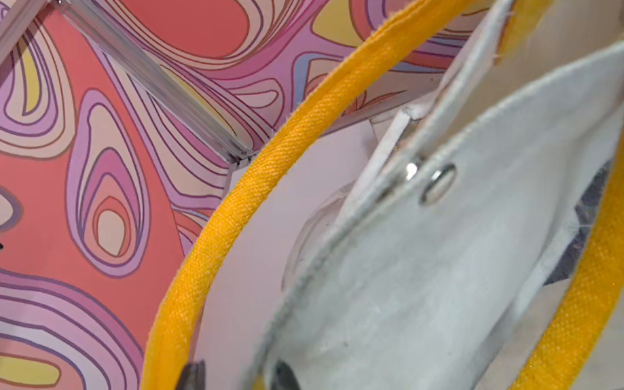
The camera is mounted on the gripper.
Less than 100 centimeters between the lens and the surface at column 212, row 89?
Yes
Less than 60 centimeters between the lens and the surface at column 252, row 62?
No
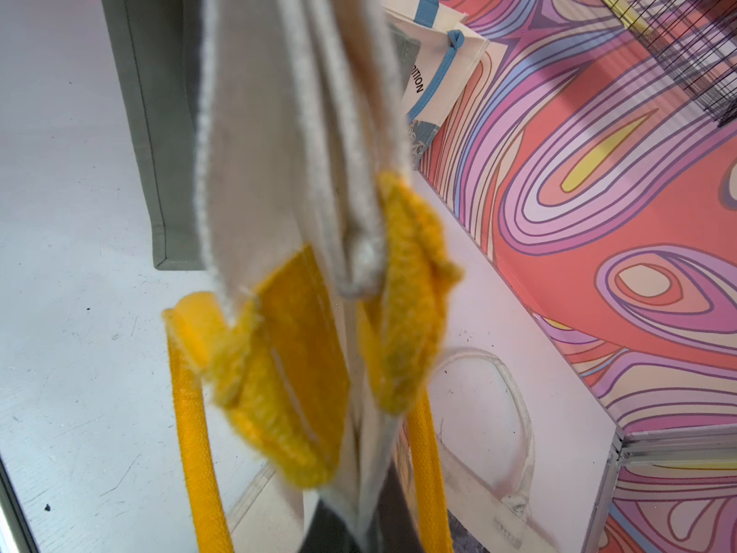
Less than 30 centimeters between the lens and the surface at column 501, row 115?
No
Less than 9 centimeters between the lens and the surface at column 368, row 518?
Yes
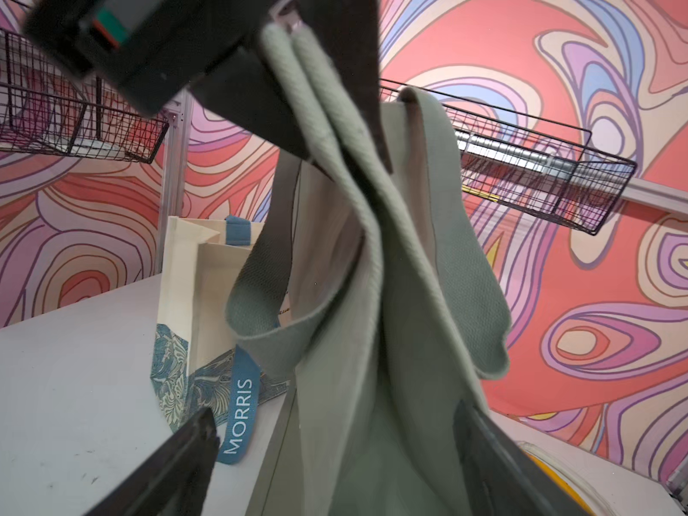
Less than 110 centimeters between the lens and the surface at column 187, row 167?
Yes
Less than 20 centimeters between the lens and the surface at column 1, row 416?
No
